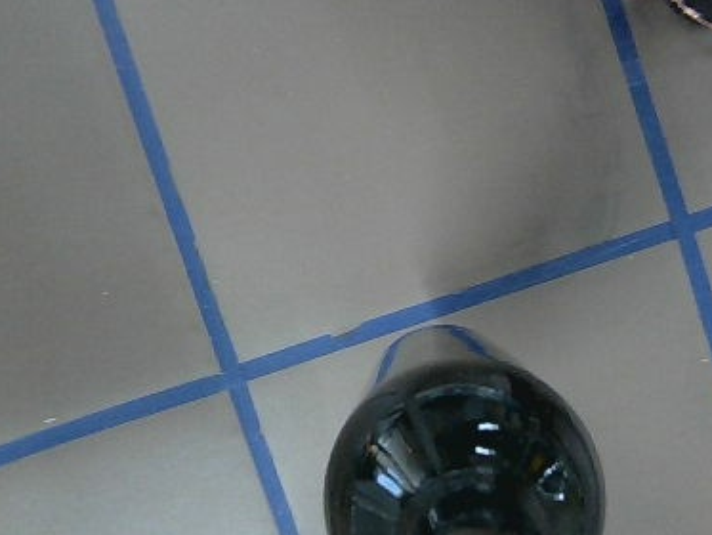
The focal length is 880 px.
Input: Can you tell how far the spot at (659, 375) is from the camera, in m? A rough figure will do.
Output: 0.45 m
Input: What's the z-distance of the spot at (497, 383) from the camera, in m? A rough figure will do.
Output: 0.22 m
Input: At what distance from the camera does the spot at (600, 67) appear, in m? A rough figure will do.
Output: 0.44 m
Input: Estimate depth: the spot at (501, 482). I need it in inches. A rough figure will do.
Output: 7 in
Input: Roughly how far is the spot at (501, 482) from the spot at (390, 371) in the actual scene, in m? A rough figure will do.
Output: 0.09 m
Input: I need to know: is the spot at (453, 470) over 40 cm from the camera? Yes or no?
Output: No
